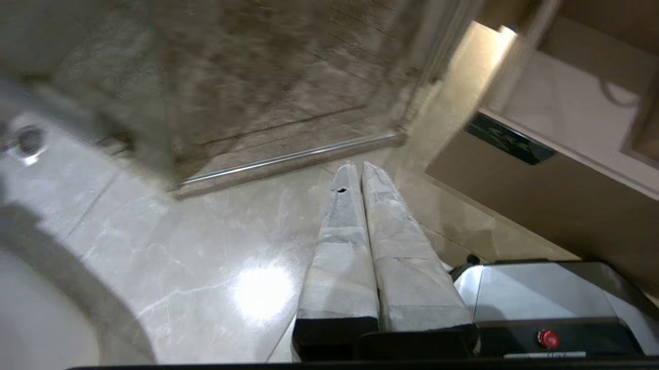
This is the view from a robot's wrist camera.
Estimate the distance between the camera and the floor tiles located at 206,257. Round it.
80 centimetres

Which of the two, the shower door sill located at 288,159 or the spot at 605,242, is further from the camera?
the shower door sill located at 288,159

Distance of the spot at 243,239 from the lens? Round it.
81 centimetres

